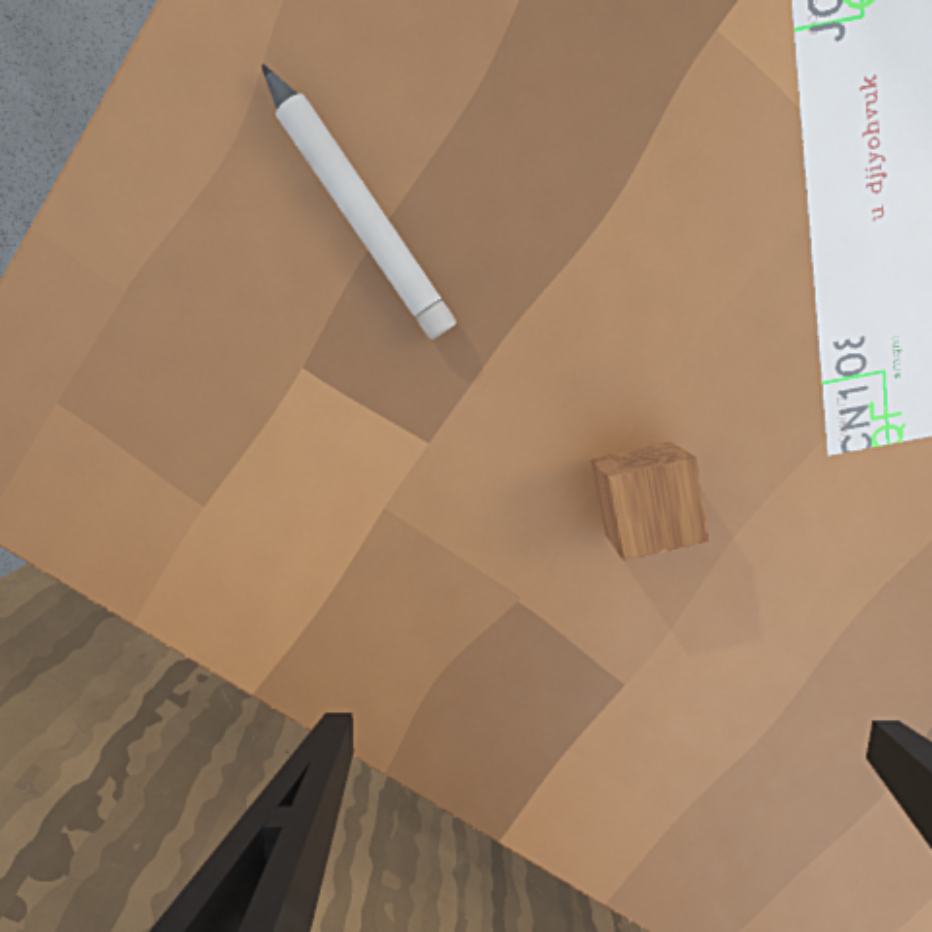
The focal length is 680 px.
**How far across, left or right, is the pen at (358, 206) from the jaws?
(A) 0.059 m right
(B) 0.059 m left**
(B) 0.059 m left

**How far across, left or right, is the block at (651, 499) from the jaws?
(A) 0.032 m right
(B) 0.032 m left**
(A) 0.032 m right

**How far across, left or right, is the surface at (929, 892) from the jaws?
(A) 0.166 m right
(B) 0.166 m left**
(A) 0.166 m right

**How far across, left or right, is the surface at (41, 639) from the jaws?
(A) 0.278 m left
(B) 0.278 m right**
(A) 0.278 m left

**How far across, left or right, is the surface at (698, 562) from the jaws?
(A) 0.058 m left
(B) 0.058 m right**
(B) 0.058 m right

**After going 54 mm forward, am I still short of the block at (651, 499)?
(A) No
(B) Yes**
(B) Yes

